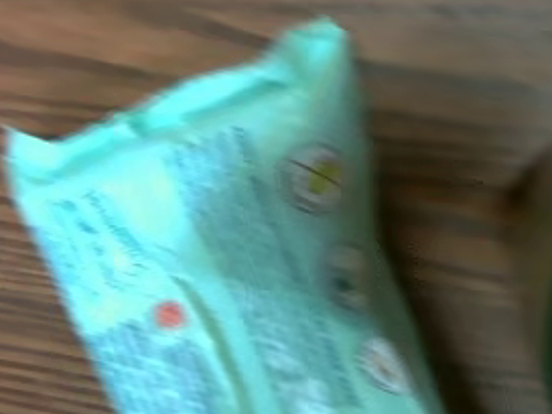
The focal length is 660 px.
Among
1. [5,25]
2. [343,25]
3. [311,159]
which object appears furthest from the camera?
[5,25]

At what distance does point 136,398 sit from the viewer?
146 mm

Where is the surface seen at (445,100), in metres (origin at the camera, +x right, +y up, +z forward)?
(0.037, 0.023, 0.143)

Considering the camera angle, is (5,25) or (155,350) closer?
(155,350)

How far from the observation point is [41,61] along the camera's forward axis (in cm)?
16.7

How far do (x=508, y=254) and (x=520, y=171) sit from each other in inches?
0.74

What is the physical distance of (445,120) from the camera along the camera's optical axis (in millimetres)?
143

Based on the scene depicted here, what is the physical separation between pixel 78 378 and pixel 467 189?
0.356 ft

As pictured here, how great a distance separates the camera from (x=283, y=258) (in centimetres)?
12.8

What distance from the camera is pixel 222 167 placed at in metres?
0.129

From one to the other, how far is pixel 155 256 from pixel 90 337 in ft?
0.086

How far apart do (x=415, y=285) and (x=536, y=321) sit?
0.095 ft

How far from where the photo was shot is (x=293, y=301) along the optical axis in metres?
0.129

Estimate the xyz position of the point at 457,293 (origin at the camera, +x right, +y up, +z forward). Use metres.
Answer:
(0.042, -0.020, 0.146)

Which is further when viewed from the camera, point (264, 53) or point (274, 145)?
point (264, 53)

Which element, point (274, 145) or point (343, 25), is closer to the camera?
point (274, 145)

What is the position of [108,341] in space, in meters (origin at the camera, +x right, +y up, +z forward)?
(-0.035, -0.029, 0.145)

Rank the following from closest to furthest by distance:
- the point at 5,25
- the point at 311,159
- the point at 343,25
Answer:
the point at 311,159, the point at 343,25, the point at 5,25

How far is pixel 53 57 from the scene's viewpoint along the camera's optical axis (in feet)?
0.543

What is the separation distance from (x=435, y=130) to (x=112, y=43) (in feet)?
0.252

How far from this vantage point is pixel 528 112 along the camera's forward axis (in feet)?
0.454

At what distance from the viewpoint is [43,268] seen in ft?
0.565

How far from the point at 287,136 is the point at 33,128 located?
0.074 m
